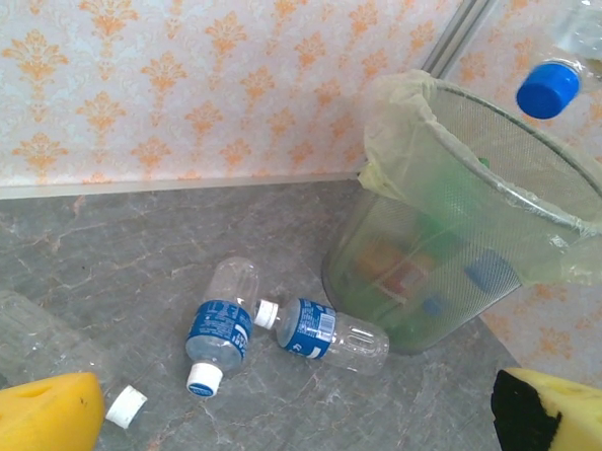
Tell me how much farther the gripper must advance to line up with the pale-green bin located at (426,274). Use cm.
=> 32.3
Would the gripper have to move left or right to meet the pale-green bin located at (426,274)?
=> right
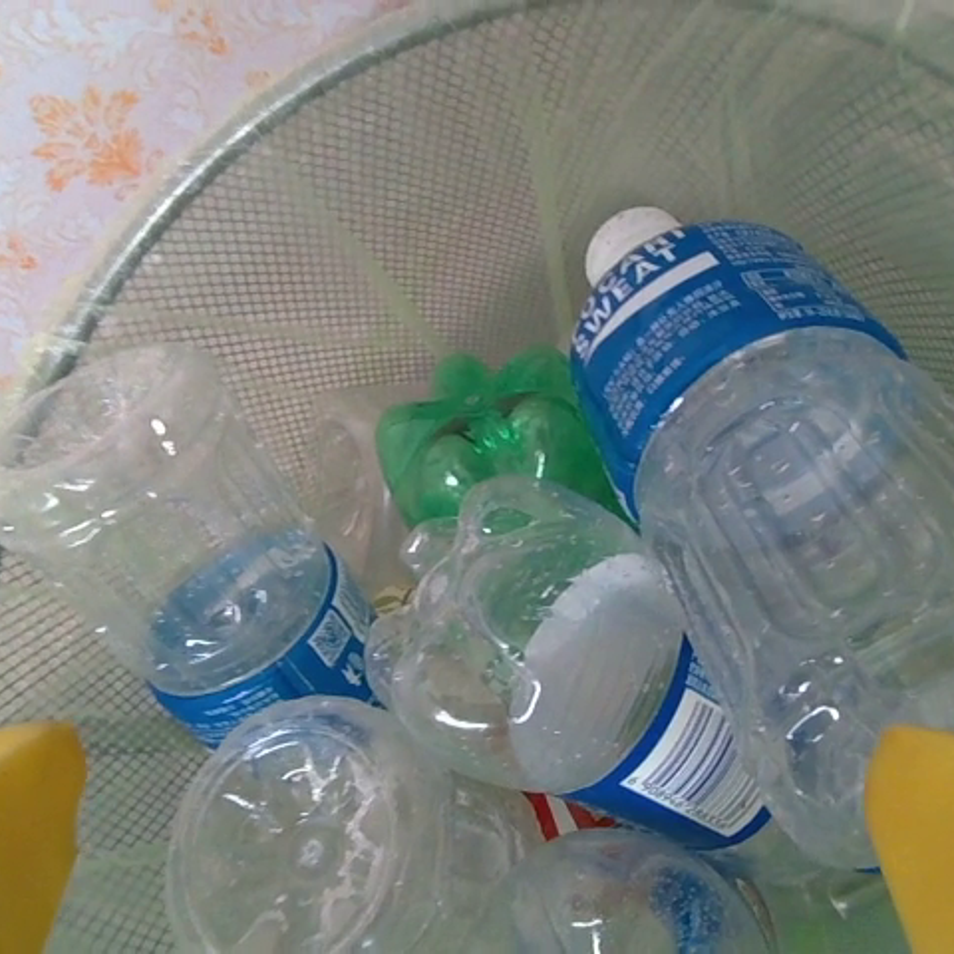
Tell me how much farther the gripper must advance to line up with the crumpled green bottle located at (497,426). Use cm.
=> 11.4
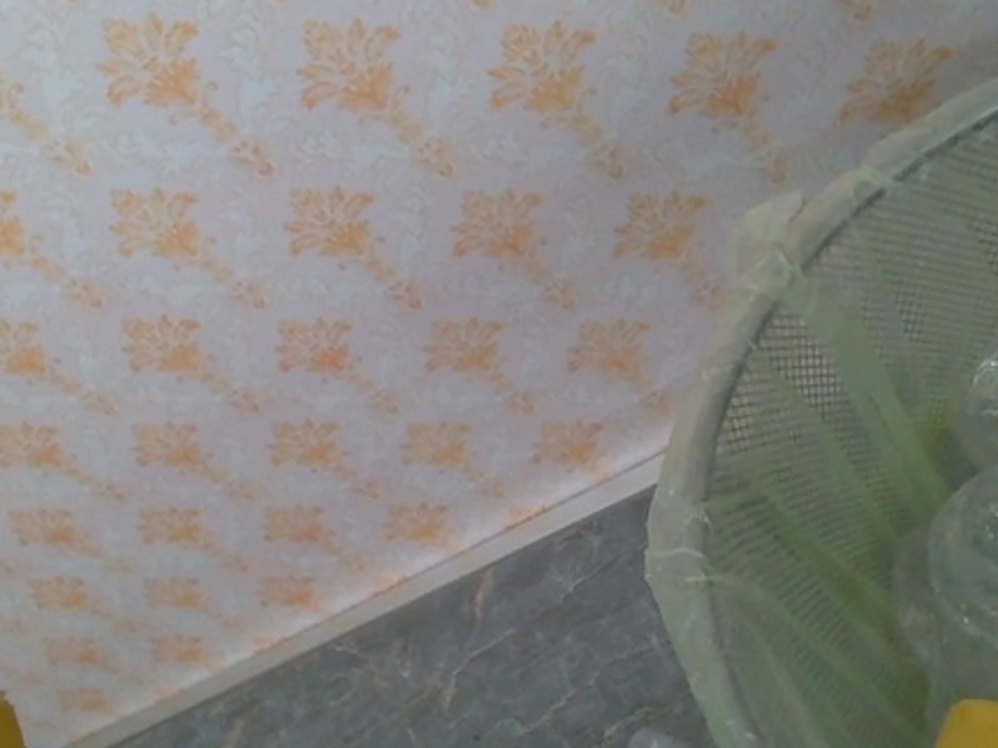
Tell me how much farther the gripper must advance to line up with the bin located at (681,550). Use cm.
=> 14.1
